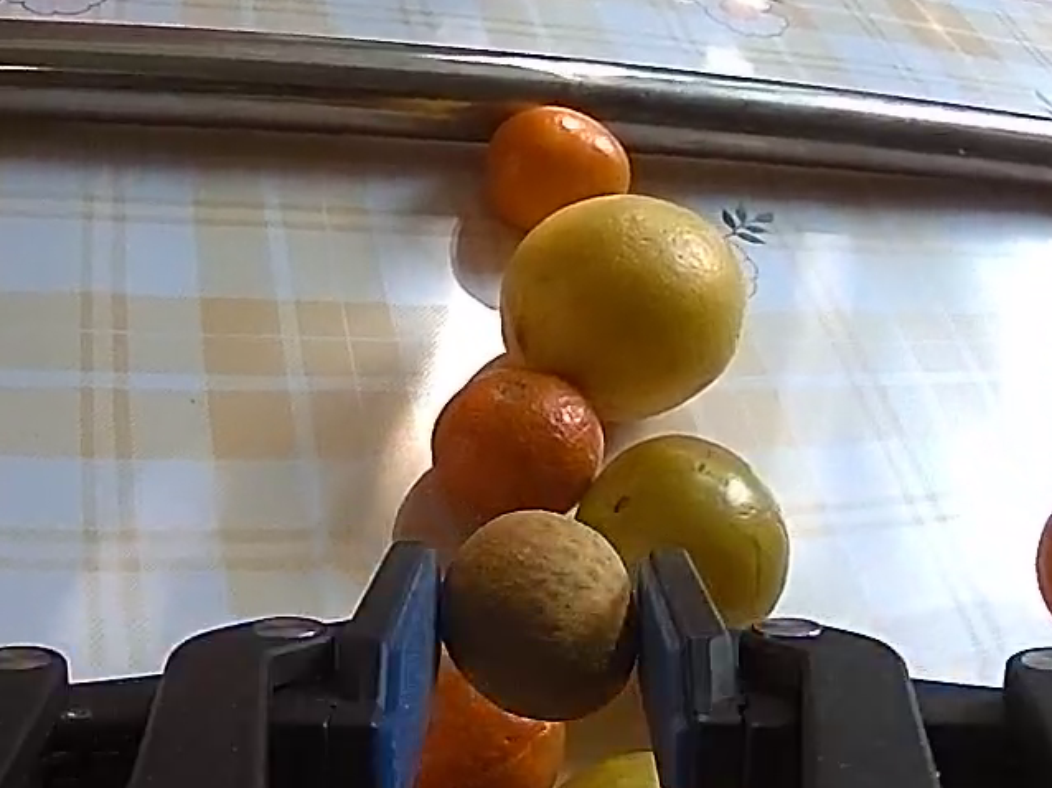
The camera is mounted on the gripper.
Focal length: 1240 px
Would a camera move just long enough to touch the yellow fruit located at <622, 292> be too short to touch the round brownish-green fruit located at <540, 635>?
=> no
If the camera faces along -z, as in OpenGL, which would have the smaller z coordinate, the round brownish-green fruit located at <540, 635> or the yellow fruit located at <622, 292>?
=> the yellow fruit
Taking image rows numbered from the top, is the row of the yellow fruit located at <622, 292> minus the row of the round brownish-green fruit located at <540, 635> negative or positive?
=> negative
